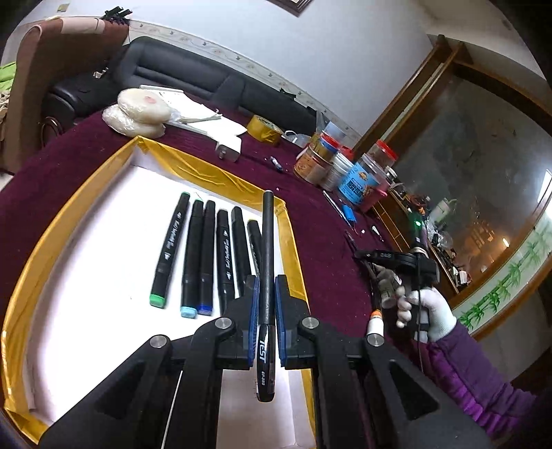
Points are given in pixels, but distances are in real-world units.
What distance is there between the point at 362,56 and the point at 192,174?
1951 mm

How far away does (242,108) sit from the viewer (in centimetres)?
130.3

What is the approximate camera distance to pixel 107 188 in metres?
0.18

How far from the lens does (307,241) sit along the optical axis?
35.1 centimetres

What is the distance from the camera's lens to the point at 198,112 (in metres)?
0.47

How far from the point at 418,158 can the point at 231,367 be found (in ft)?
5.92

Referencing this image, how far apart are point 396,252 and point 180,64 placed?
152.6cm

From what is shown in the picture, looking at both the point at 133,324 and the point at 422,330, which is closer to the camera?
the point at 133,324

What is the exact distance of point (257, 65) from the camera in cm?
129.1

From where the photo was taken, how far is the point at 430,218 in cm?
108.3

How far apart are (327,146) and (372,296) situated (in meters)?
0.36

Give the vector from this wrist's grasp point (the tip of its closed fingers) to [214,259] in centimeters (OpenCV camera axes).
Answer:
(-4.9, -0.4, 7.0)

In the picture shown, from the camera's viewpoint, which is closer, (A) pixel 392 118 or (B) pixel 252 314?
(B) pixel 252 314

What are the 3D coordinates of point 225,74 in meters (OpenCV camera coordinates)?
(-0.271, -1.043, 1.158)

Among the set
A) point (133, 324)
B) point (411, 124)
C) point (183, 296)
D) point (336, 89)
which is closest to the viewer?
point (133, 324)

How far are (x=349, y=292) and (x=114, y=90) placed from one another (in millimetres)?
1533

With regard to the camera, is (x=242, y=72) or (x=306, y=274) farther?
(x=242, y=72)

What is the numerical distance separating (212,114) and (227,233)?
0.44 m

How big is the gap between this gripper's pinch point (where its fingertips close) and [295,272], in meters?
0.10

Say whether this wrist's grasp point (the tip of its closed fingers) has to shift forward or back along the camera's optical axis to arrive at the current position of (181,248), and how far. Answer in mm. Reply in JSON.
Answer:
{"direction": "forward", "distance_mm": 67}

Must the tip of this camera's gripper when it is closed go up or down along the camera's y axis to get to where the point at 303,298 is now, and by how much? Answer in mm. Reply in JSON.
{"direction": "down", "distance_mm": 34}

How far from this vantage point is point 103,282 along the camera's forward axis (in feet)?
0.42

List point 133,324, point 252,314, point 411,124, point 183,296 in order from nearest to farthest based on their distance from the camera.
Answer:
1. point 252,314
2. point 133,324
3. point 183,296
4. point 411,124

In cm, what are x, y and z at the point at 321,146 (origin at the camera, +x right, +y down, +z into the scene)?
(14.1, -20.3, 49.5)

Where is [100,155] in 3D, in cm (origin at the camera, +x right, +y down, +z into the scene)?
(-21.3, -9.3, 20.1)

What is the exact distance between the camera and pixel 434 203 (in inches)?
42.44

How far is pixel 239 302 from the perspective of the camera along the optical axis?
0.10 m
